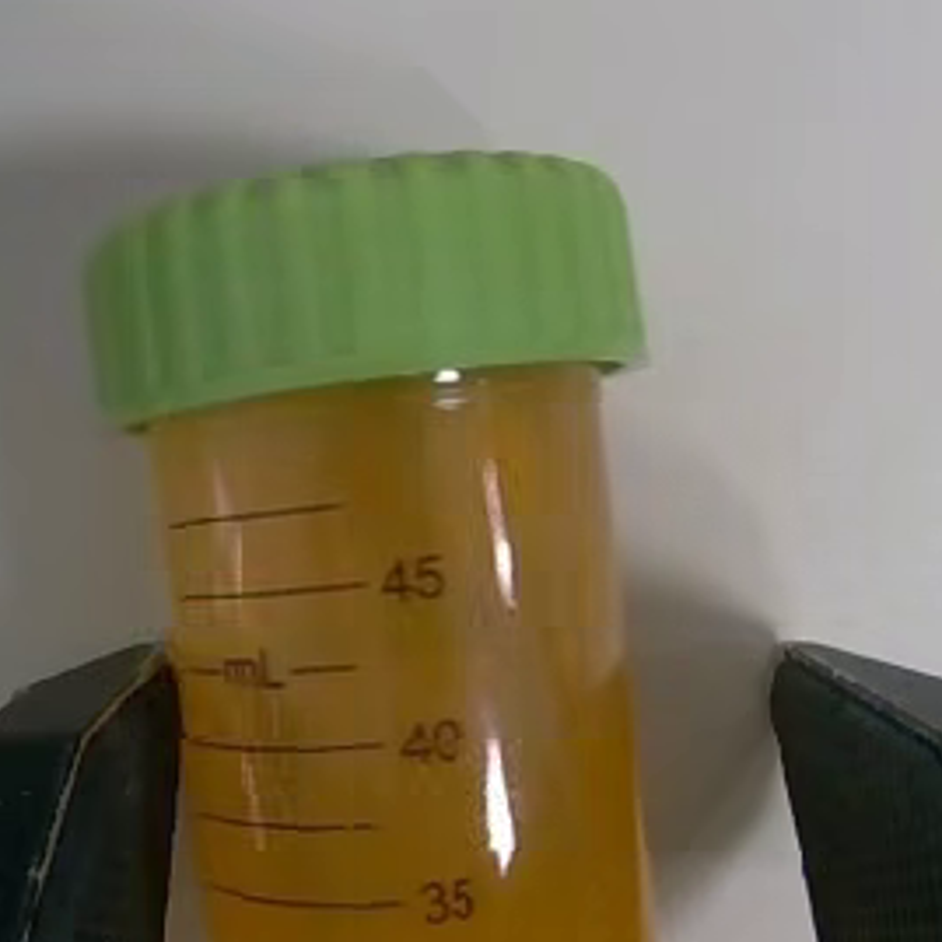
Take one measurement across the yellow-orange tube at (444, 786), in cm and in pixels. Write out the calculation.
Physical size ≈ 3.2 cm
Edge pixels: (185, 800), (640, 777)
Apparent size = sqrt((640 - 185)^2 + (800 - 777)^2) = 456 px
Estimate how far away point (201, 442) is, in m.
0.091
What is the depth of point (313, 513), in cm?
8.7
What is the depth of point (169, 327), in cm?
8.8
